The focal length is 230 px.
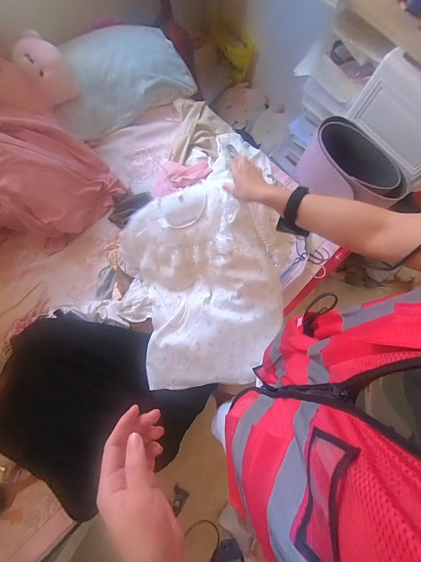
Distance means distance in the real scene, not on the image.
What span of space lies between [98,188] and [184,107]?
0.52 m

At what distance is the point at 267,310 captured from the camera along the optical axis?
0.76 m

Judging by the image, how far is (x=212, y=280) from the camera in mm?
775

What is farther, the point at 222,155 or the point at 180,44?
the point at 180,44

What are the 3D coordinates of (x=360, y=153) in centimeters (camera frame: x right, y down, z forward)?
(50.9, -43.2, 80.2)

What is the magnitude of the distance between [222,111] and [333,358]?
1599 mm

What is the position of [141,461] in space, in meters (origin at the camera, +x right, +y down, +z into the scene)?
(-0.067, 0.173, 0.219)

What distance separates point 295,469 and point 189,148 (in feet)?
3.51

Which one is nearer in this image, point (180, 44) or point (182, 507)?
point (182, 507)

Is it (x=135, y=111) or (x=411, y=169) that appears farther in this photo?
(x=135, y=111)

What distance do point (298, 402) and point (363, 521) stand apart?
0.18 m

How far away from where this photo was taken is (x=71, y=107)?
930 mm

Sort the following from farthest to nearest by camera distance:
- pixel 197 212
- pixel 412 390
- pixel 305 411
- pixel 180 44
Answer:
pixel 180 44
pixel 197 212
pixel 305 411
pixel 412 390

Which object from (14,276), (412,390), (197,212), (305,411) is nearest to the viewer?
(412,390)

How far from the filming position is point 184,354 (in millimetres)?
782

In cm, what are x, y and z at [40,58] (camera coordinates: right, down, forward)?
(-58.6, -76.3, 80.5)

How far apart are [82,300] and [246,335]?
0.64 meters

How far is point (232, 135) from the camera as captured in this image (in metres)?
1.02

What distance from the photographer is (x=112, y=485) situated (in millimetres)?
216

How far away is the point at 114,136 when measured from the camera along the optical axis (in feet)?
3.37

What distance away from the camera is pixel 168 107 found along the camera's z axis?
40.41 inches

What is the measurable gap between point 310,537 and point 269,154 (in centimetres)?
146.7

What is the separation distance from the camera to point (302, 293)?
0.92 metres
